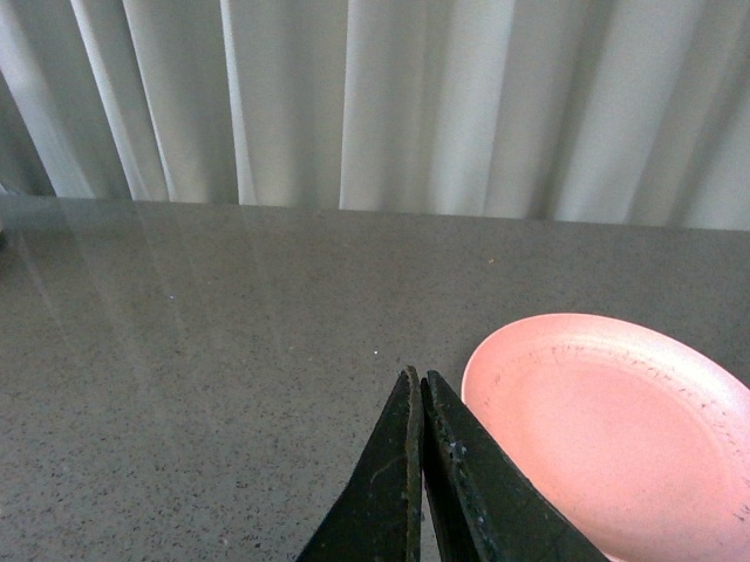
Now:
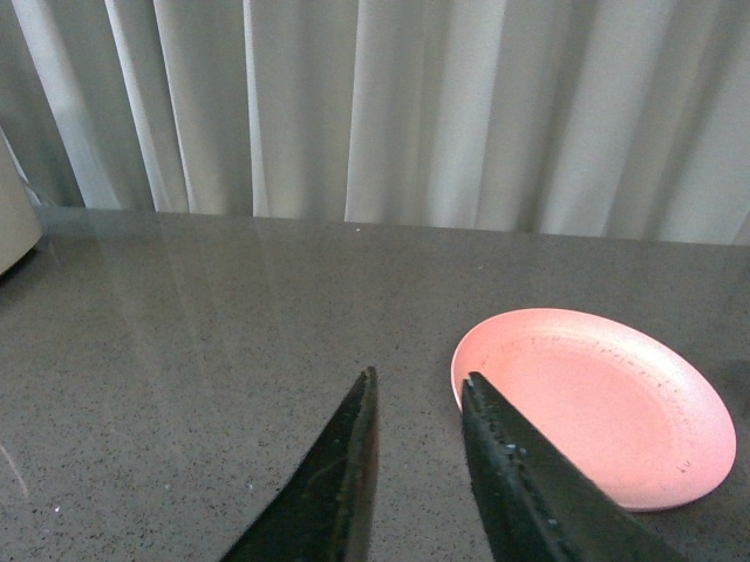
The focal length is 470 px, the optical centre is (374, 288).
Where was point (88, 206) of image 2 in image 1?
[58, 194]
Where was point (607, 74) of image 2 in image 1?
[637, 38]
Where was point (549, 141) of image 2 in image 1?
[567, 117]
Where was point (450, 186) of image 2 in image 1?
[456, 169]
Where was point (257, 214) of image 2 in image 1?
[243, 202]
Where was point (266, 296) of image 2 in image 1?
[251, 299]
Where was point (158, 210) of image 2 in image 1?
[135, 198]
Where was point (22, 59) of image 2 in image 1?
out of view
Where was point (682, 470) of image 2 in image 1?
[740, 517]
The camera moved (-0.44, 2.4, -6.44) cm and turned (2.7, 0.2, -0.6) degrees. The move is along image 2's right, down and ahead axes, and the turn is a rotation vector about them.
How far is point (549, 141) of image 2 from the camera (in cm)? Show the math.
In image 1: (567, 117)
Lens distortion: small
Corrected for the turn = (567, 117) rotated by (-2.7, -0.2, 0.6) degrees = (564, 144)
Parallax in x = 564 − 549 = 15 px
Pixels from centre = 564 − 374 = 190 px
Depth = (focal length × move right − pixels from centre × move ahead) / parallax = (470 × (-0.44) − 190 × (-6.44)) / 15 = (-206.8 − (-1223.6)) / 15 = 1016.8 / 15 = 67.8 cm
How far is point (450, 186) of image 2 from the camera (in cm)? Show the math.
In image 1: (456, 169)
Lens distortion: small
Corrected for the turn = (456, 169) rotated by (-2.7, -0.2, 0.6) degrees = (455, 193)
Parallax in y = 193 − 186 = 7 px, too small to triangulate
Depth by eye ≈ 70.3 cm
